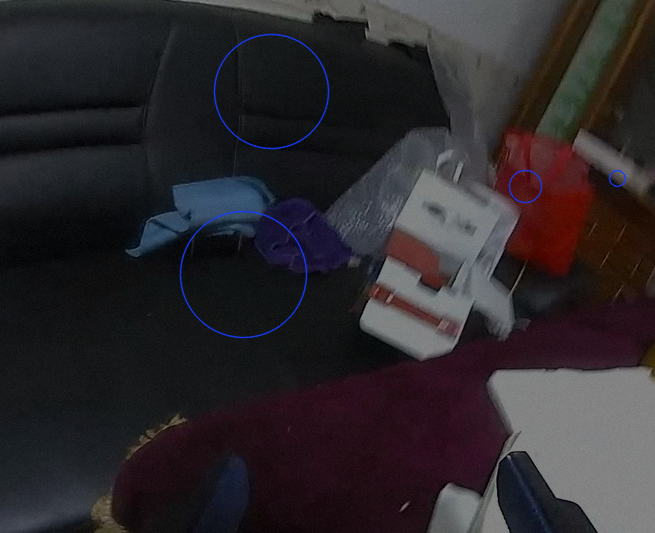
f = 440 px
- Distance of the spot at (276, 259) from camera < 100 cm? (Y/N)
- Y
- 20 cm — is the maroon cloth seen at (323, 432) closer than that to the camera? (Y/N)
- Y
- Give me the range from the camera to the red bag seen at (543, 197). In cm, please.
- It's about 94.6 cm away.
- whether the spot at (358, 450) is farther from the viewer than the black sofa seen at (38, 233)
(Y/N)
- N
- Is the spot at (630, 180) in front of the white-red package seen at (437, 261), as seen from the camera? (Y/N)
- N
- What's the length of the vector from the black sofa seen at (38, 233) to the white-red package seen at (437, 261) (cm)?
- Somewhere around 71.7 cm.
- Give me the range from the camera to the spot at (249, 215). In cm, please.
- I'd say 86.9 cm.
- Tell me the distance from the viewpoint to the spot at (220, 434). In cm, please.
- It's 14.0 cm away.
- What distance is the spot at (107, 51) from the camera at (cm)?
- It's roughly 66.4 cm from the lens.
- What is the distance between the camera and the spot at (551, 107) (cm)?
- About 142.1 cm from the camera.
